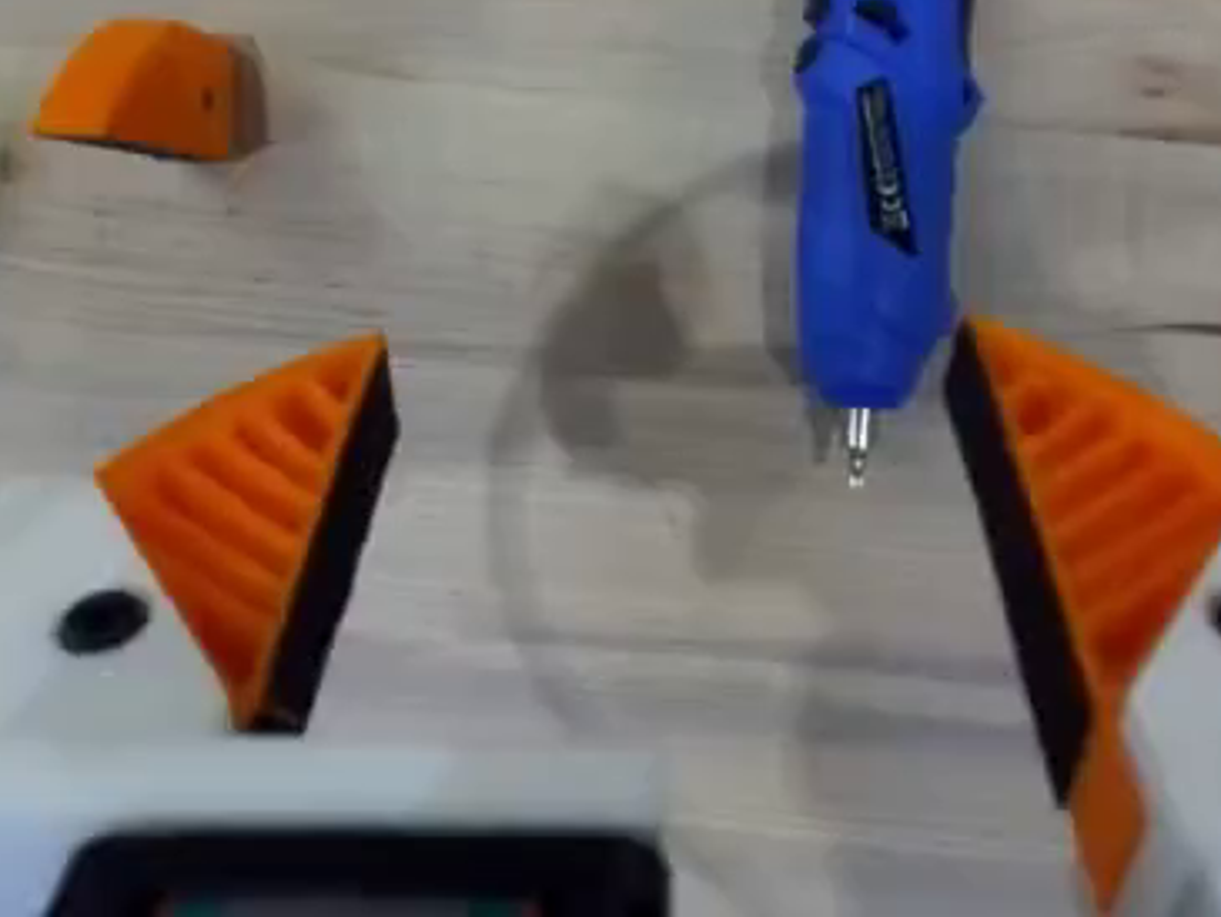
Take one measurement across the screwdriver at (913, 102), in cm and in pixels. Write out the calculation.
Real span: about 5.3 cm
Edge pixels: (804, 104), (982, 101)
Span in the image = sqrt((982 - 804)^2 + (104 - 101)^2) = 178 px
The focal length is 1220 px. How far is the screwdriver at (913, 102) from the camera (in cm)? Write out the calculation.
Distance from the camera = focal length * real span / span in the image = 1220 * 5.3 / 178 = 36.3 cm
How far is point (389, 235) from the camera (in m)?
0.405
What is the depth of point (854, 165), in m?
0.356
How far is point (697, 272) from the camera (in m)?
0.401
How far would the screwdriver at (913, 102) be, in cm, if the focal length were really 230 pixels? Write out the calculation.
Distance from the camera = focal length * real span / span in the image = 230 * 5.3 / 178 = 6.8 cm
